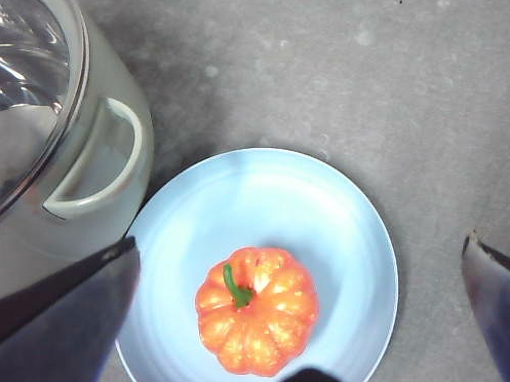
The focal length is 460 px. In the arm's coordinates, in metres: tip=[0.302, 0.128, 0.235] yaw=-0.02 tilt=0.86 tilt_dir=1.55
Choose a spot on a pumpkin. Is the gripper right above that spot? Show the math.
Pumpkin: pixel (257, 310)
Going straight down, the gripper lands at: (298, 331)
Offset right in the image ≈ -0.026 m
Offset up in the image ≈ 0.011 m
Image right, in the arm's axes = (cos(yaw), sin(yaw)) = (cos(-0.02), sin(-0.02)) = (1.000, -0.020)
Image up, in the arm's axes = (-sin(yaw), cos(yaw)) = (0.020, 1.000)
Move = offset right · image right + offset up · image up = -0.026 · (1.000, -0.020) + 0.011 · (0.020, 1.000) = (-0.026, 0.012) m
Target = tip + move = (0.302, 0.128) + (-0.026, 0.012) = (0.276, 0.140) m
Length of the move = √((-0.026)² + 0.012²) = 0.029 m
Lined up (within 0.02 m)? 0.029 ≥ 0.02, so no
